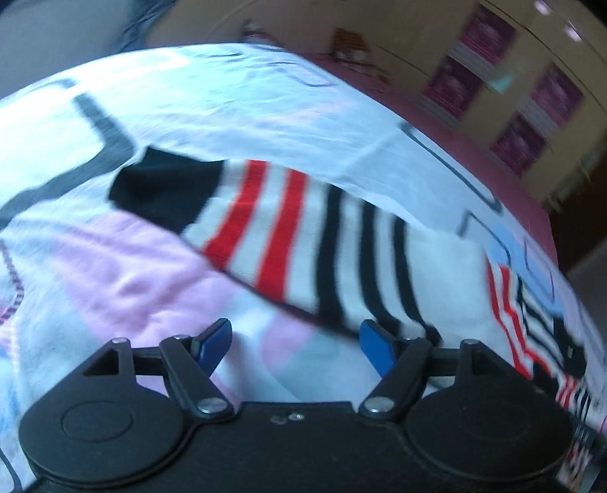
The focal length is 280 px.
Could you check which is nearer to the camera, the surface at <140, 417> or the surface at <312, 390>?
surface at <140, 417>
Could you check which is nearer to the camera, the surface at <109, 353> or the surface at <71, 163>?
surface at <109, 353>
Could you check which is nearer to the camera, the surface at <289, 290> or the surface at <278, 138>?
surface at <289, 290>
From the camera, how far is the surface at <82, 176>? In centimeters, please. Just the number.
14.7
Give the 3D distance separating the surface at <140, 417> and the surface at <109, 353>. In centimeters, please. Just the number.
4.0
